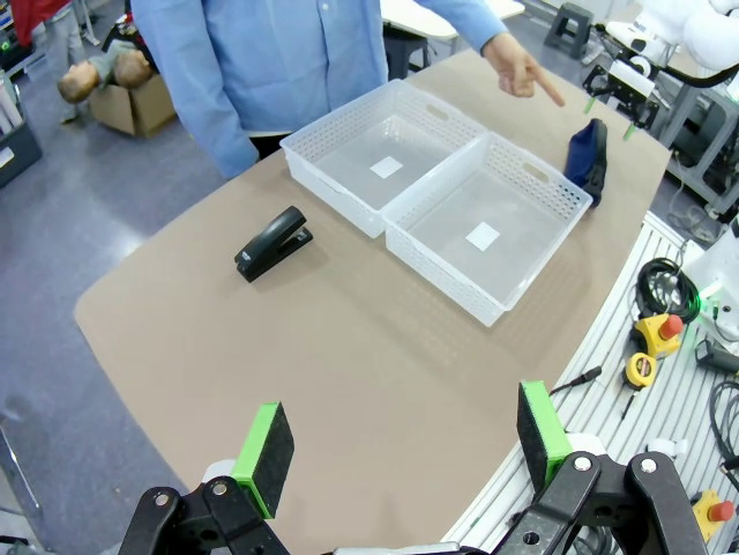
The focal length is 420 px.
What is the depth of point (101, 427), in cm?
127.1
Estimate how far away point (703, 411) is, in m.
0.638
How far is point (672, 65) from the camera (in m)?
1.538
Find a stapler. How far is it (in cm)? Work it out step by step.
Position in the image: (274, 243)
Opposite edges: (237, 267), (305, 219)
Apparent size = √((305 − 237)² + (267 − 219)²) = 83 px
Physical size ≈ 11.6 cm
Depth = focal length × physical size / apparent size = 420 × 11.6 / 83 = 58.7 cm
